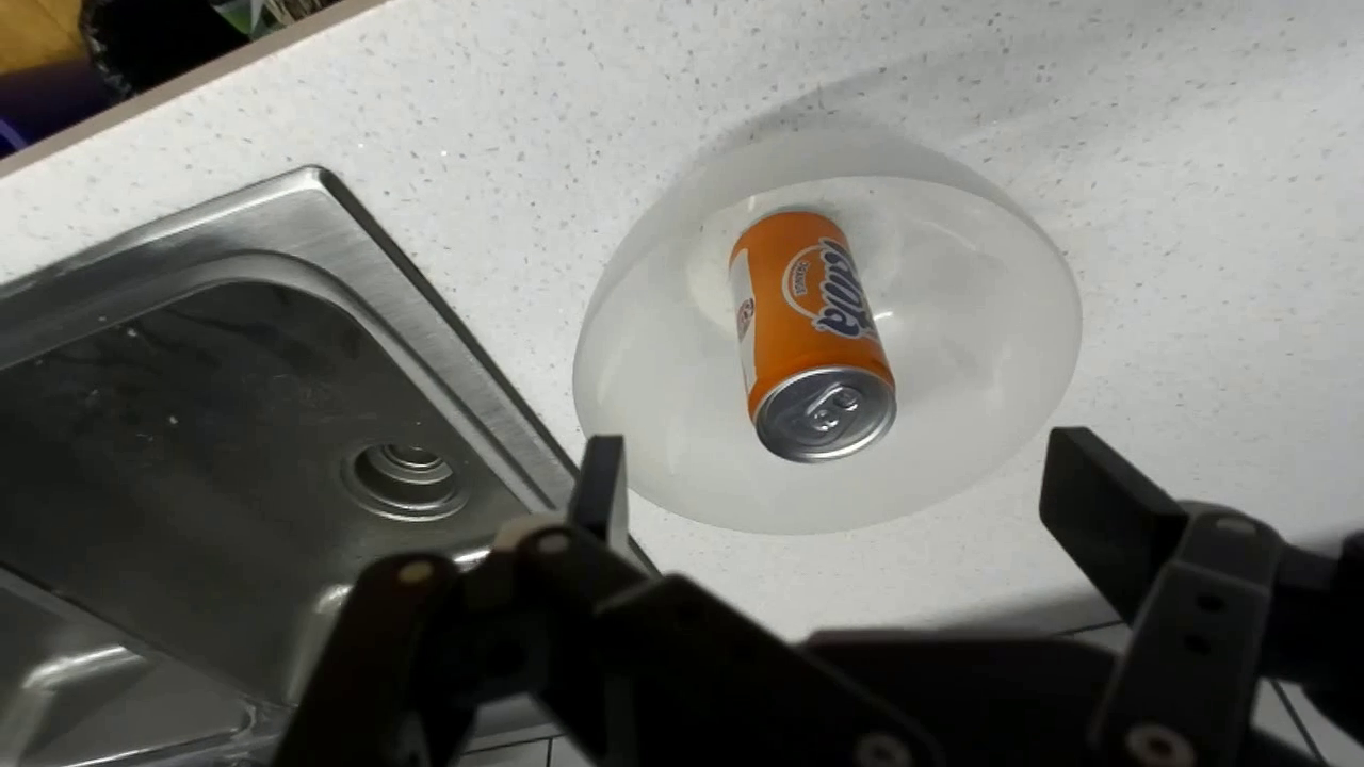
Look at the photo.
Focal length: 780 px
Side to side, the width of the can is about 0.054 m.
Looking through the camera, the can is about 0.284 m away.
